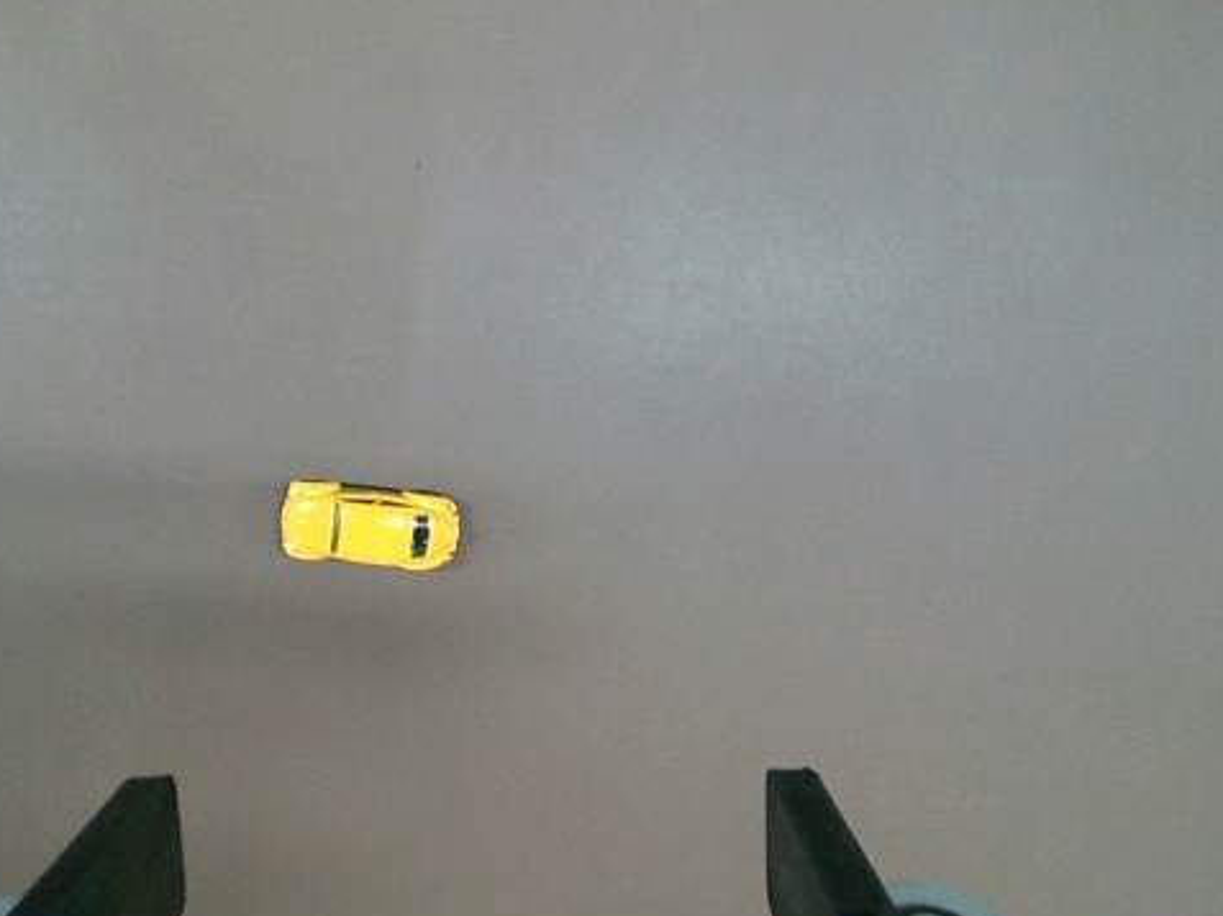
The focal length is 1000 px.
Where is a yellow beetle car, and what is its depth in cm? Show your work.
Pixel: (408, 529)
Opposite edges: (280, 517), (456, 534)
Apparent size = √((456 - 280)² + (534 - 517)²) = 177 px
True size ≈ 10.2 cm
Distance from the camera = focal length × true size / apparent size = 1000 × 10.2 / 177 = 57.6 cm
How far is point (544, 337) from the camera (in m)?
0.604
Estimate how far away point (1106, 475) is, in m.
0.601
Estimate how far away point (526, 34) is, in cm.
59.2
